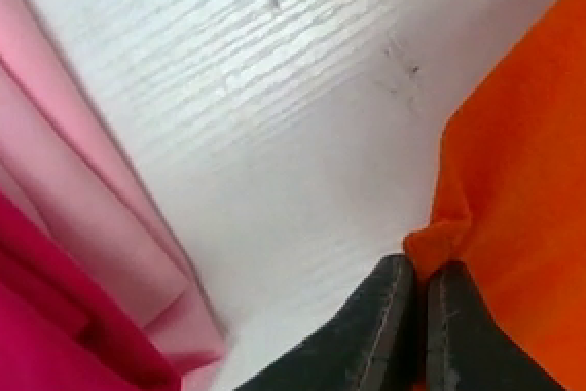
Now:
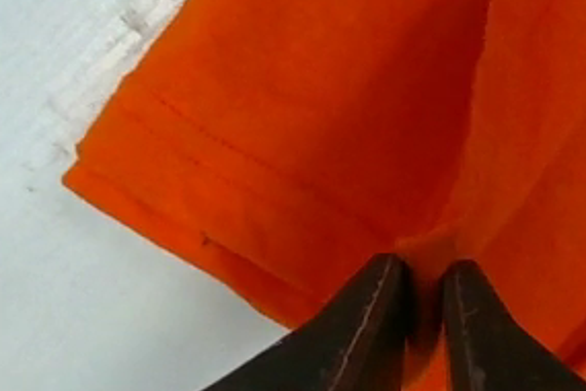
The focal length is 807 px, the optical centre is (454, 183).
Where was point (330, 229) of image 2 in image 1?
out of view
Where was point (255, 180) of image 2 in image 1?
out of view
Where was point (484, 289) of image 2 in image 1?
on the gripper
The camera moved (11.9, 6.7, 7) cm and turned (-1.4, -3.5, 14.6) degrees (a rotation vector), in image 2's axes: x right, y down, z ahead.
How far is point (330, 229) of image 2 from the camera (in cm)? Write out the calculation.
Same point in image 1: out of view, so can't triangulate
Depth ~ 20.4 cm
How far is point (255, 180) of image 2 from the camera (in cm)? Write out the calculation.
Same point in image 1: out of view, so can't triangulate
Depth ~ 19.8 cm
